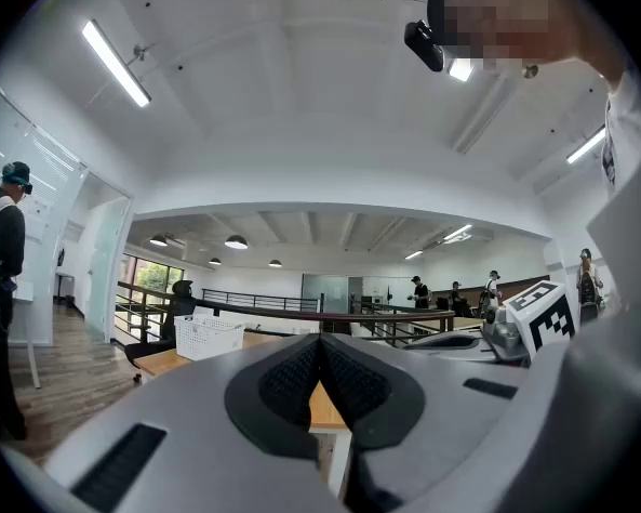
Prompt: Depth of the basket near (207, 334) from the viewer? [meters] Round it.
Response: 0.7

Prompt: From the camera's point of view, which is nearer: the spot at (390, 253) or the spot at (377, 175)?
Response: spot at (377, 175)

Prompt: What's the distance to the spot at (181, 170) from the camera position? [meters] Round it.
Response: 2.0

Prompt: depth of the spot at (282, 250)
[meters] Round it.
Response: 7.7

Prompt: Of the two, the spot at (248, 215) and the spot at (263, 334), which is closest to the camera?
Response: spot at (263, 334)

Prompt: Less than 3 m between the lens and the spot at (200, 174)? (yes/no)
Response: Yes

